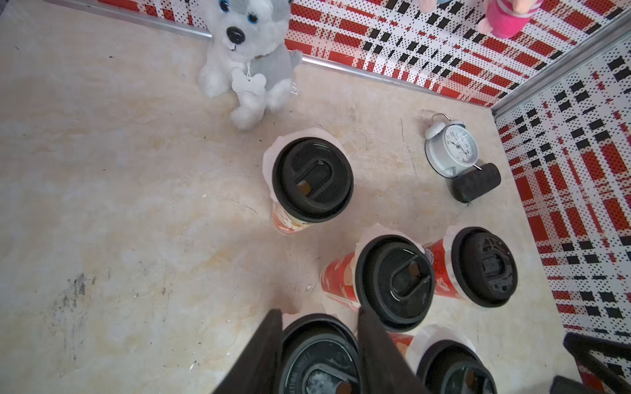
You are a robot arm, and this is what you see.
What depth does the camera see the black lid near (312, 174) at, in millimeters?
approximately 226 millimeters

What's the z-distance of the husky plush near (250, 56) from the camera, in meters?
approximately 0.303 meters

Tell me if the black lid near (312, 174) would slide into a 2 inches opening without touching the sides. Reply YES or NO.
NO

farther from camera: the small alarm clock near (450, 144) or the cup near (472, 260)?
the small alarm clock

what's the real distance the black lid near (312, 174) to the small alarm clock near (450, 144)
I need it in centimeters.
approximately 44.4 centimeters

